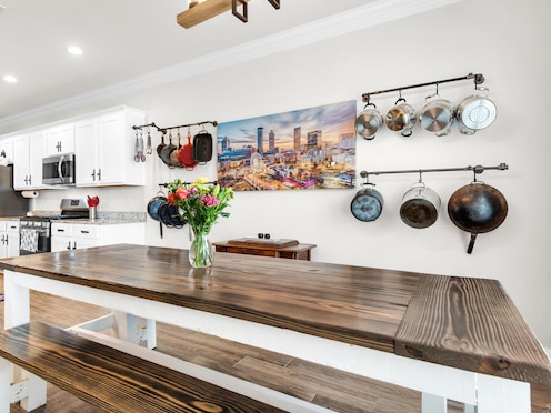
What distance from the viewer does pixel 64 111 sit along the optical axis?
518cm

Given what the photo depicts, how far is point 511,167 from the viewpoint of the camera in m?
2.55

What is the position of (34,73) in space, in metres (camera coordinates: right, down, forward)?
(-2.97, -1.64, 4.00)

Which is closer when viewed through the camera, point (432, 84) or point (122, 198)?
point (432, 84)

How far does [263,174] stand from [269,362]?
1804 millimetres

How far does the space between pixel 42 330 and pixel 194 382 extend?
101 cm

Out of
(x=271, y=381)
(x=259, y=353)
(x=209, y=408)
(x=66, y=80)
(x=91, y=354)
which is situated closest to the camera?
(x=209, y=408)

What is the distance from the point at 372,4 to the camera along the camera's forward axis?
2902mm

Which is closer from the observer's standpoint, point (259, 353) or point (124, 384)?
point (124, 384)

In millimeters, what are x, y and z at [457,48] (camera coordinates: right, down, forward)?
(1374, -1209, 2721)

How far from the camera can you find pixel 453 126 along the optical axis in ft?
8.82

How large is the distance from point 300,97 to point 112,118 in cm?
249

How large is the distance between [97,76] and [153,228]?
2.06 metres

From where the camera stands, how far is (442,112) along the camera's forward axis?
262cm

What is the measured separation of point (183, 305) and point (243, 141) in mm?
2694

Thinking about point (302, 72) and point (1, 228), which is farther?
point (1, 228)

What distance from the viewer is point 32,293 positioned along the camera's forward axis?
153 inches

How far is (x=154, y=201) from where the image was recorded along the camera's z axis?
164 inches

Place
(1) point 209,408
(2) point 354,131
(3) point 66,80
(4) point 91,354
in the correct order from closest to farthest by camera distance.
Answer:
(1) point 209,408 → (4) point 91,354 → (2) point 354,131 → (3) point 66,80

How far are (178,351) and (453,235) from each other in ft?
7.26

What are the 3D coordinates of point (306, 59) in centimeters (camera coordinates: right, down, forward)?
(28, -141, 330)

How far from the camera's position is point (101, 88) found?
4619mm

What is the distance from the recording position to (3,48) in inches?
130
